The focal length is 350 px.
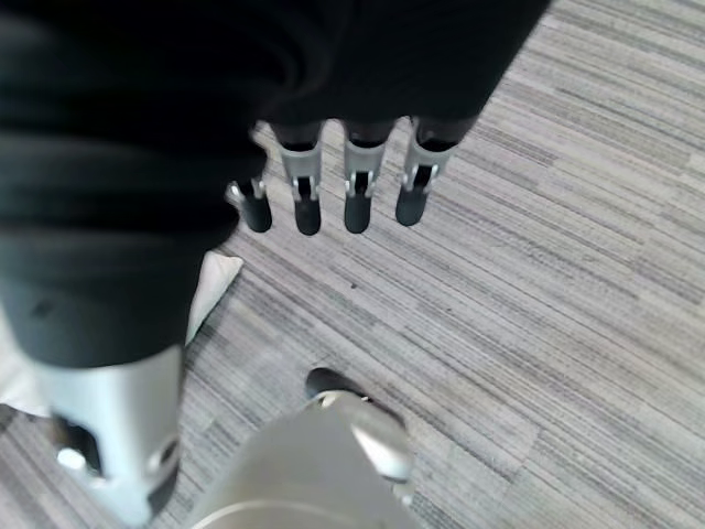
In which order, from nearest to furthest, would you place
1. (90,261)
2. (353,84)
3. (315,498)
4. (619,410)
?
(90,261), (353,84), (315,498), (619,410)

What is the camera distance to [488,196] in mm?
600

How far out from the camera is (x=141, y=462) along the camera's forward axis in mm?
68

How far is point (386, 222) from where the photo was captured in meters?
0.614

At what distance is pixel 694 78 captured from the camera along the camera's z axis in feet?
2.008

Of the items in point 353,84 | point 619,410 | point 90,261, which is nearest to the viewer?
point 90,261

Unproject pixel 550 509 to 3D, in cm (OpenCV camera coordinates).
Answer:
(28.4, 30.2, 46.0)

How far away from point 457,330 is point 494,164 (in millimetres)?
305

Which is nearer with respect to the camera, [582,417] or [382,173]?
[582,417]

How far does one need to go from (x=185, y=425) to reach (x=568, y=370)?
0.590m

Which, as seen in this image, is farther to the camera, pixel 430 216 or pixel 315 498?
pixel 430 216

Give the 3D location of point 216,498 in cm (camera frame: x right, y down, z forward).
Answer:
(-6.8, 12.4, 20.0)

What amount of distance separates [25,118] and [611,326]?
65.5cm

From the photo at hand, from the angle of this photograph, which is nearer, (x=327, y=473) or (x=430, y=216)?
(x=327, y=473)

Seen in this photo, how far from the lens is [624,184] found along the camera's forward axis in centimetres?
57.3

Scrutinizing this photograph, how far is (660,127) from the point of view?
0.593m

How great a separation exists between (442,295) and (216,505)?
450mm

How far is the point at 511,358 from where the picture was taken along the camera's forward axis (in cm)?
52.0

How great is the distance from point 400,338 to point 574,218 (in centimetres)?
34.5

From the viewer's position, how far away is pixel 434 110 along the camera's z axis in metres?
0.083

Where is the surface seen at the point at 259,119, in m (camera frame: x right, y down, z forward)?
(-0.014, -0.029, 0.062)

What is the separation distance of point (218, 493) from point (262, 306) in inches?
15.93

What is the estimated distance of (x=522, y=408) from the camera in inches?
19.66
